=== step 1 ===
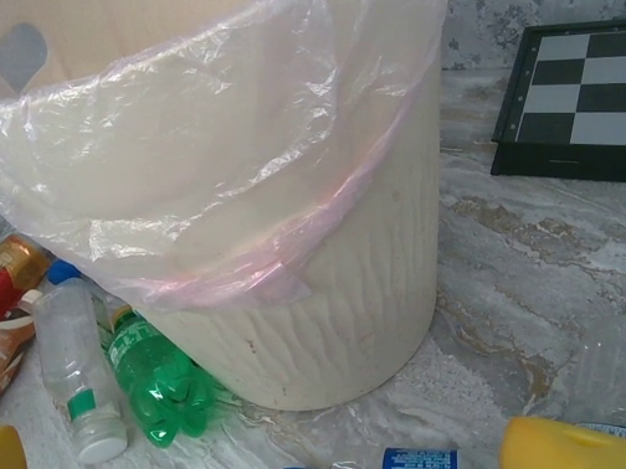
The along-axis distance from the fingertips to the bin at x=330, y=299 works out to 14.8 centimetres.
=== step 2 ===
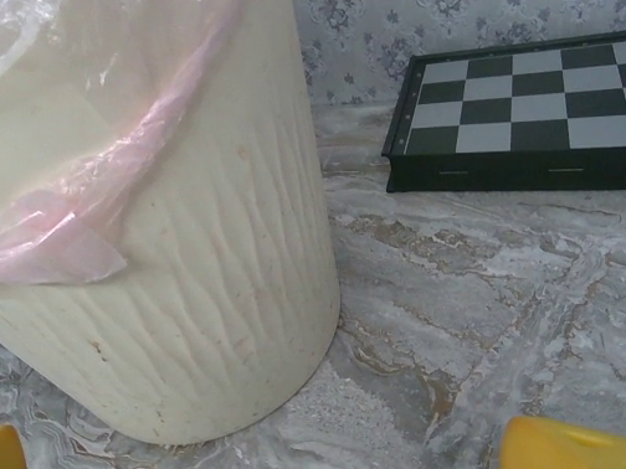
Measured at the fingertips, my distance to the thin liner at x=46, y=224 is 10.7 centimetres.
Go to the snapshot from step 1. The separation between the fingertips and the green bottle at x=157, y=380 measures 28.5 centimetres.
